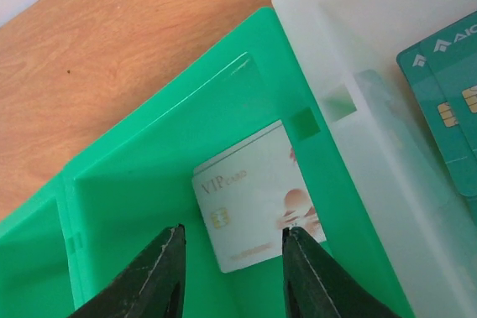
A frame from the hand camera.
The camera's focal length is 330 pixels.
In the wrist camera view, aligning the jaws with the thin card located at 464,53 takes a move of 8 cm right and 5 cm up.
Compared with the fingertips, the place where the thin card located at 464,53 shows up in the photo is higher.
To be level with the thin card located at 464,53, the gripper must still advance 4 cm.
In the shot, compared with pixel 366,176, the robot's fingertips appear lower.
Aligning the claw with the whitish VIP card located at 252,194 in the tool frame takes 1 cm right and 3 cm down.
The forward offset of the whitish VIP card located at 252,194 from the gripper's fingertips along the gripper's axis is 6 cm.
